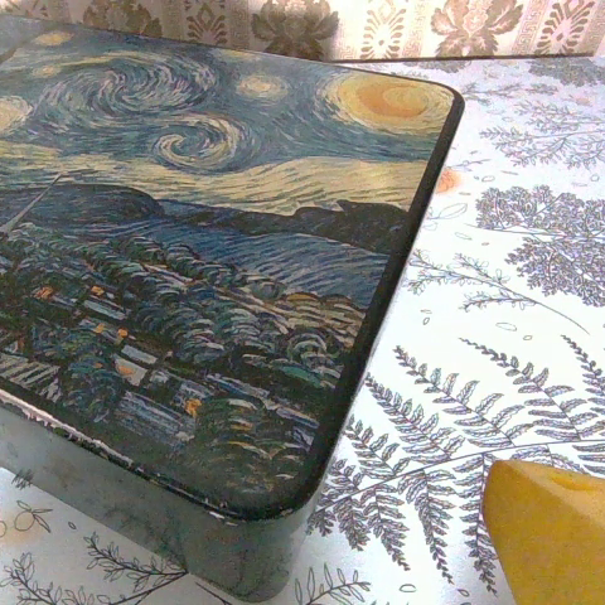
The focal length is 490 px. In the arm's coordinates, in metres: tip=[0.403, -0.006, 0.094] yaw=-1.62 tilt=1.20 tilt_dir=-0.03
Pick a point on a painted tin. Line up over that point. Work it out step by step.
Painted tin: pixel (141, 214)
Spot straight below the gripper: (239, 489)
Offset right in the picture ≈ -0.026 m
Offset up in the picture ≈ 0.076 m
Picture right, in the arm's axes = (cos(yaw), sin(yaw)) = (cos(-1.62), sin(-1.62)) = (-0.049, -0.999)
Picture up, in the arm's axes = (-sin(yaw), cos(yaw)) = (0.999, -0.049)
Move = offset right · picture right + offset up · picture up = -0.026 · (-0.049, -0.999) + 0.076 · (0.999, -0.049) = (0.077, 0.022) m
New position = tip + move = (0.403, -0.006) + (0.077, 0.022) = (0.480, 0.016) m
Distance to move = √(0.077² + 0.022²) = 0.080 m
Already lined up (within 0.02 m)? 0.080 ≥ 0.02, so no
